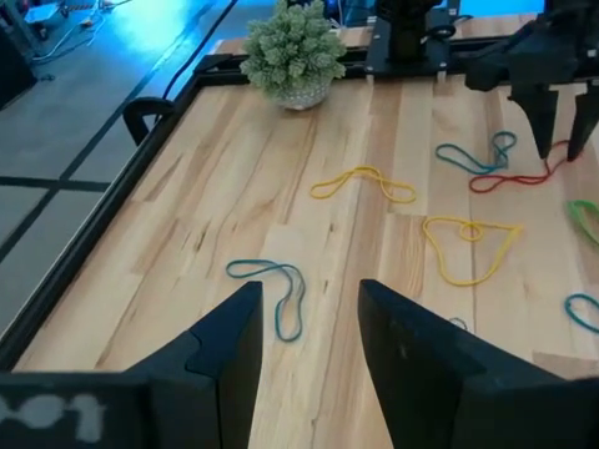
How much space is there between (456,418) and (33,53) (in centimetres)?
440.8

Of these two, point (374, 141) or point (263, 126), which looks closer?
point (374, 141)

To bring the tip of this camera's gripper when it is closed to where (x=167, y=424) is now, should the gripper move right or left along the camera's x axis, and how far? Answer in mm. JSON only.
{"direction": "left", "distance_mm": 17}

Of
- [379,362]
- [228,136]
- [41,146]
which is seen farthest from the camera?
[41,146]

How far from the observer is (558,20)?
39.0cm

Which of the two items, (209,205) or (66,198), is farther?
(66,198)

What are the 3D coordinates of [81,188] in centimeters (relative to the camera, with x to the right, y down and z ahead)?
(-117.6, -19.2, 211.3)

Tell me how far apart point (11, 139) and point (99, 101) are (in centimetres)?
63.1

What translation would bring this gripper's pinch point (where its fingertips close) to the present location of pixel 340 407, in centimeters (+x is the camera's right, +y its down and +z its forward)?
(2.9, 13.2, 22.7)

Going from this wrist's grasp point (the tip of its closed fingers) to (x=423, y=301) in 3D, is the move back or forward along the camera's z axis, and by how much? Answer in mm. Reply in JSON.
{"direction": "forward", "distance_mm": 281}

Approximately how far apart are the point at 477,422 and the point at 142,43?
12.642 ft

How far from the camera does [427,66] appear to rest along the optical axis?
0.628m

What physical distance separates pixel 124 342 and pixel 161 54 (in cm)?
319.0

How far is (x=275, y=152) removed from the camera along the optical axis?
1.916ft

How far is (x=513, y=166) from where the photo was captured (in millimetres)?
494

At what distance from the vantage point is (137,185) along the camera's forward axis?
0.583 meters

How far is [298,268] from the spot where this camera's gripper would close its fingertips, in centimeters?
33.1

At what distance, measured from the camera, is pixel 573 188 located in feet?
1.497

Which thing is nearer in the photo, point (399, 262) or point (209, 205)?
point (399, 262)

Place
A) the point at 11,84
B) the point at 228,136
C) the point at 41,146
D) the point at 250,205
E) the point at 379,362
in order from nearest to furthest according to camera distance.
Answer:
the point at 379,362
the point at 250,205
the point at 228,136
the point at 41,146
the point at 11,84

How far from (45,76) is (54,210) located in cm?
185.5

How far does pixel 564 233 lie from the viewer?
41.8 cm

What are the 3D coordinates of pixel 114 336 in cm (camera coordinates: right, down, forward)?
(-19.7, 11.9, 41.6)

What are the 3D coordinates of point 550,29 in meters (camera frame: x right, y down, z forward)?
(0.235, -0.183, 0.391)

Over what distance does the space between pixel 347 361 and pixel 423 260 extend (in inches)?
5.29

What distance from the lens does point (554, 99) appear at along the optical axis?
0.430 meters

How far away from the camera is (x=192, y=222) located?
51.4cm
